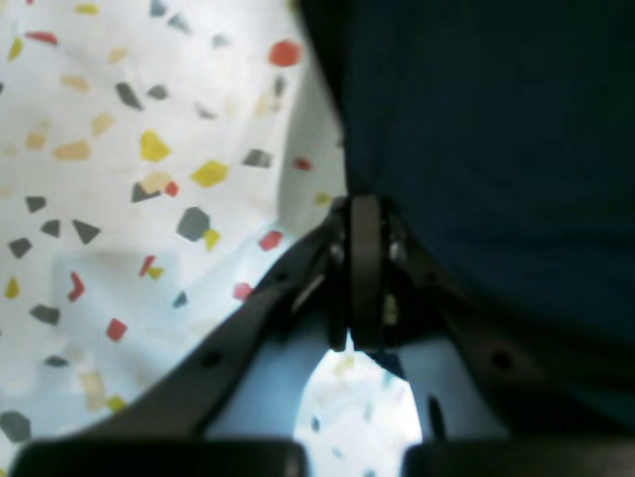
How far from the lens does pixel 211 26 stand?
15.3cm

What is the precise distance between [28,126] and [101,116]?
2.7 centimetres

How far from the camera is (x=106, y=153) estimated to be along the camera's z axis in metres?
0.156

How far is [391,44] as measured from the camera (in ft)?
0.495

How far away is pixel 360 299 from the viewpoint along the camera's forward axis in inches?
3.91

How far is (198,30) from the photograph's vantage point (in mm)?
153

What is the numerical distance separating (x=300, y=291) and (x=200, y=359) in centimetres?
2.6

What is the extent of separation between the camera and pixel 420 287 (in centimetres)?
8.2

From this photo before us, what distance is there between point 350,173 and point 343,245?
6.2 cm

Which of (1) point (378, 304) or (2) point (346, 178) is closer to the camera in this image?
(1) point (378, 304)

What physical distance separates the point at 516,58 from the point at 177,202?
0.519ft

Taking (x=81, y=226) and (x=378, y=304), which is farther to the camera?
(x=81, y=226)

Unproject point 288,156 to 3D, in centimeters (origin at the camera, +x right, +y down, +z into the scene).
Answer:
(-1.2, -3.5, 15.8)

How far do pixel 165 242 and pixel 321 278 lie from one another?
0.094 meters

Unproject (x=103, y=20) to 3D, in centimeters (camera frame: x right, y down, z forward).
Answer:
(-8.3, -8.5, 15.2)

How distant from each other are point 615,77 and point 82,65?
0.741ft

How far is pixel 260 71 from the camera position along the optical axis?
0.155 meters

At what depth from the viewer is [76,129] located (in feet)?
0.507

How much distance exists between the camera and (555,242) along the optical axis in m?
0.148

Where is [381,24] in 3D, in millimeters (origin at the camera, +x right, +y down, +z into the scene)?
(28, -93, 154)
